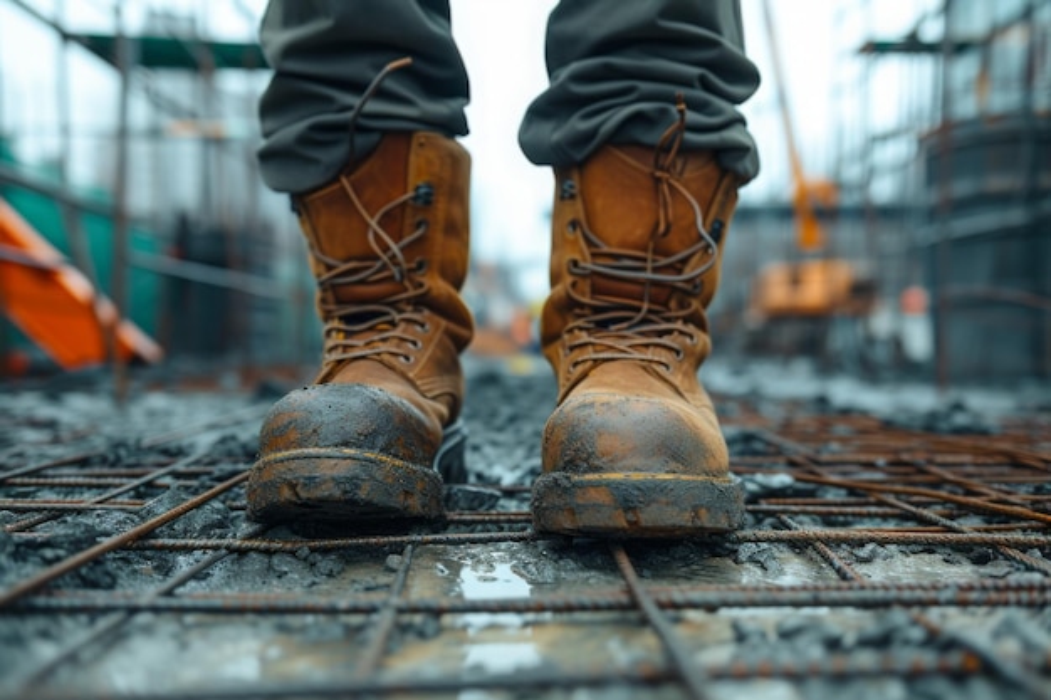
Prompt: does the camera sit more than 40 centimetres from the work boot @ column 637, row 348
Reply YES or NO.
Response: YES

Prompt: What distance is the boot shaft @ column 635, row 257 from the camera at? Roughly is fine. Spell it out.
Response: Fifty-seven centimetres

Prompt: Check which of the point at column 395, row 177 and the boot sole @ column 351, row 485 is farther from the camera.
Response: The point at column 395, row 177

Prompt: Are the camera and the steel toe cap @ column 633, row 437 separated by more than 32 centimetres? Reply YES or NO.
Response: YES

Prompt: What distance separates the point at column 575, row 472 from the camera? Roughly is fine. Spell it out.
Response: Forty-eight centimetres

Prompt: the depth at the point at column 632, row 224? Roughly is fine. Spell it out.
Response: Fifty-seven centimetres

